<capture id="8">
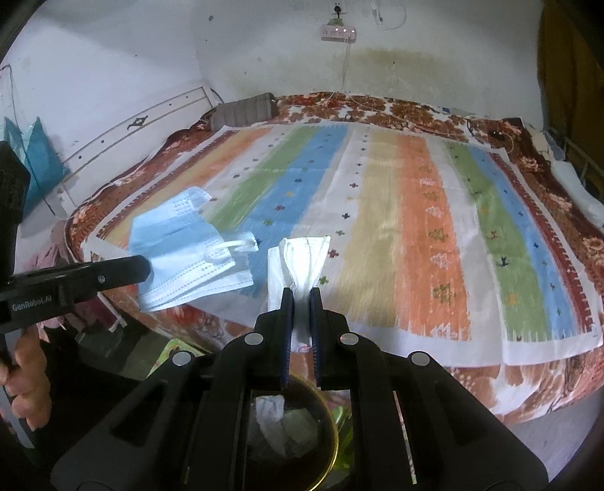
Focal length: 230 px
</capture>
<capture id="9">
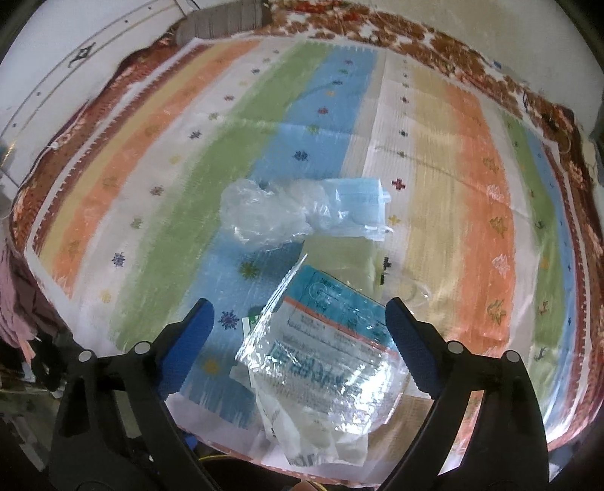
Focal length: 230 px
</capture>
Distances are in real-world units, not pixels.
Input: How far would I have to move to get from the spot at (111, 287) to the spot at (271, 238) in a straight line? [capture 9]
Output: about 24.8 centimetres
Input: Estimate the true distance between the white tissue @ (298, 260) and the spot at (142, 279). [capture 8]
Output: about 10.9 centimetres
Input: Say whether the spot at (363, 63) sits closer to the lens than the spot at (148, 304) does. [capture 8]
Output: no
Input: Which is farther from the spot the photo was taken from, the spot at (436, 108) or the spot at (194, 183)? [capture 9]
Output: the spot at (436, 108)
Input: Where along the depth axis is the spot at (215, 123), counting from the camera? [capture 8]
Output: about 108.0 centimetres
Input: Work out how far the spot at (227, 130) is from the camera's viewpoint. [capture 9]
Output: about 34.3 centimetres
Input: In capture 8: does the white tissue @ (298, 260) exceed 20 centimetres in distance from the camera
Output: no
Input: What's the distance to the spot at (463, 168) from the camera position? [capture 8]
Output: about 57.2 centimetres
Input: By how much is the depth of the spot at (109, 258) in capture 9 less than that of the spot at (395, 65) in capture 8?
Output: 59.2 centimetres
